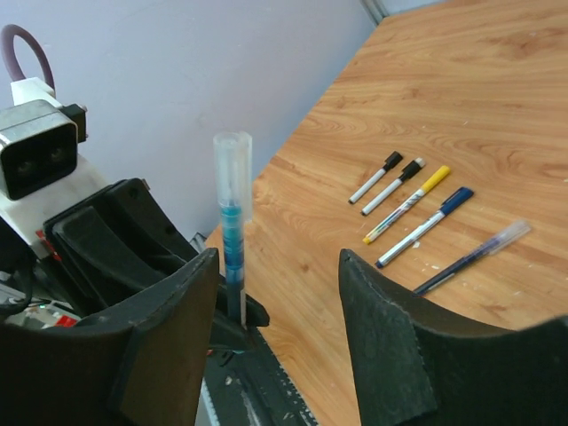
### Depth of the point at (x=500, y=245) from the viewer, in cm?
I'd estimate 34.0 centimeters.

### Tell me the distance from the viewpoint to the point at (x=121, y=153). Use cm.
Roughly 73.6 centimeters.

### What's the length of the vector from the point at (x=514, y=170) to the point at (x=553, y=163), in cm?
Approximately 3.5 centimeters.

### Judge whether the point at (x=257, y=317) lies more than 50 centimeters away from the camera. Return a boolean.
False

